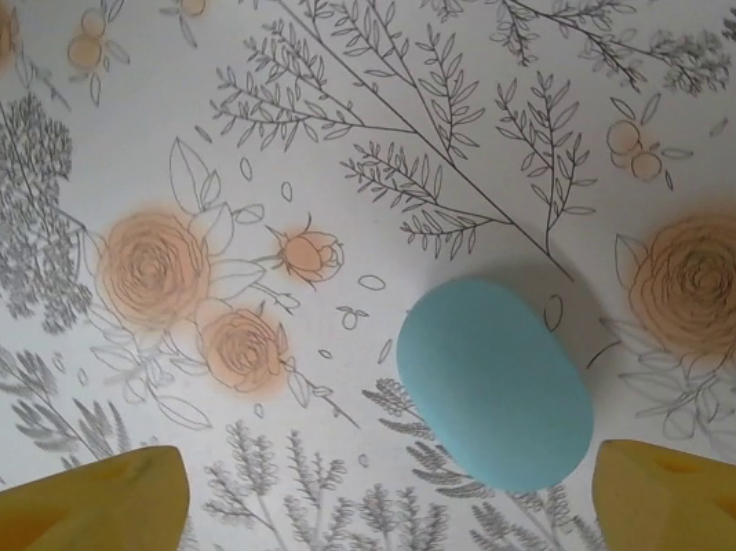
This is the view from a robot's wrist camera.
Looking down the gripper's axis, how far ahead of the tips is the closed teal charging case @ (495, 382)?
4.3 centimeters

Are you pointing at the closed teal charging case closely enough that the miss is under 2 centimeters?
No

